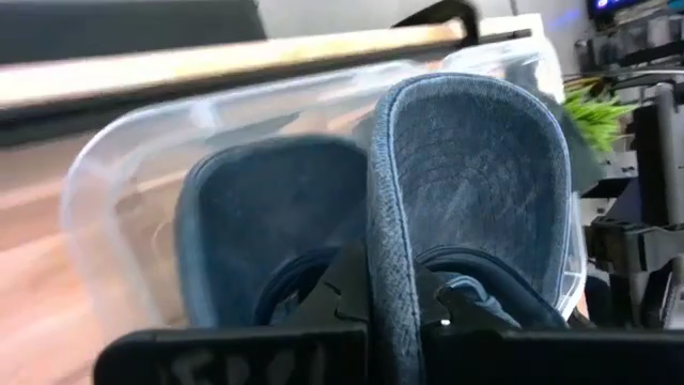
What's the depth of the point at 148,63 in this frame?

approx. 10.0 inches

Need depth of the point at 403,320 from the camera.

approx. 2.6 inches

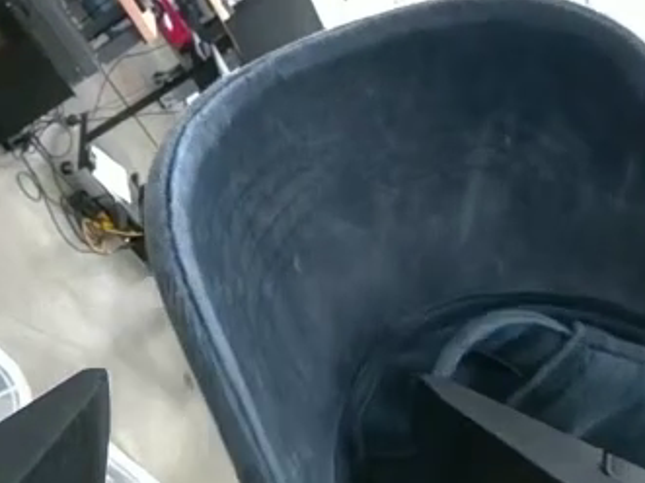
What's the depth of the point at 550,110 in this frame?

approx. 7.1 inches

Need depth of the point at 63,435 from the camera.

approx. 2.9 inches

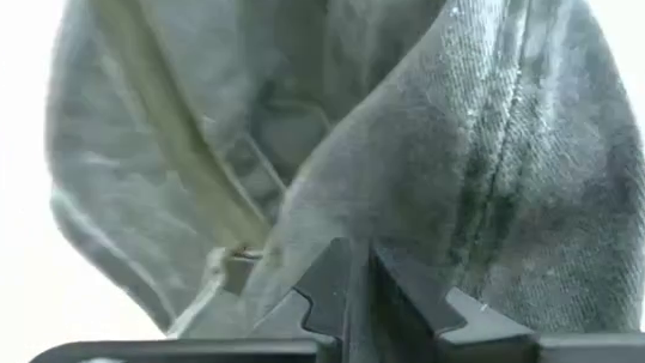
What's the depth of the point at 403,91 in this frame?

approx. 3.5 inches

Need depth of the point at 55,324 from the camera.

approx. 8.8 inches

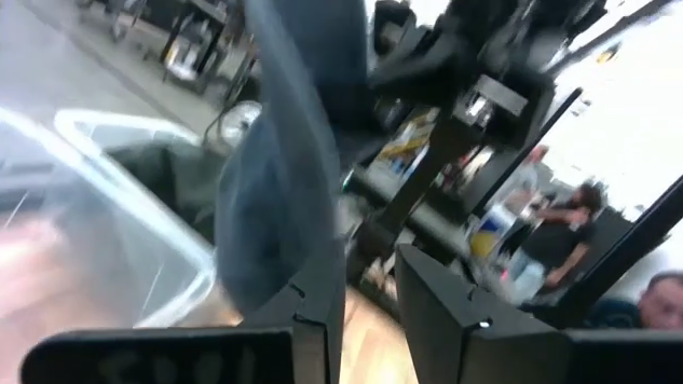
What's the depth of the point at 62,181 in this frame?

approx. 14.5 inches

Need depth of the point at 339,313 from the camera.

approx. 3.1 inches

